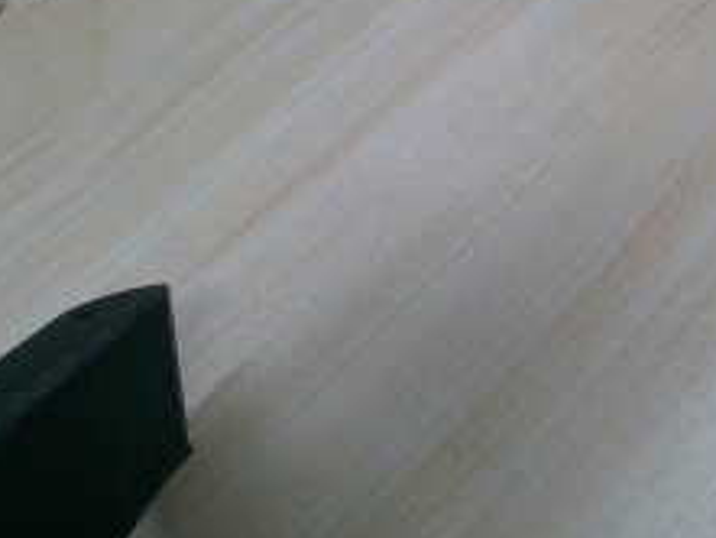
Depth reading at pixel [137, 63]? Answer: 13.3 centimeters
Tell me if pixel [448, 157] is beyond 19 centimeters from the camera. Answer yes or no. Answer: no
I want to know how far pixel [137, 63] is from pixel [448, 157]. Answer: 6.0 centimeters
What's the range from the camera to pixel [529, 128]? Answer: 11.6 centimeters
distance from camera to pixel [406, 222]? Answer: 11.1 centimeters
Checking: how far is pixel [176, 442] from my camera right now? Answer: 9.4 centimeters
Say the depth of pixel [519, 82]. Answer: 12.1 centimeters
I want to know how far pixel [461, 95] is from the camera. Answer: 12.1 centimeters
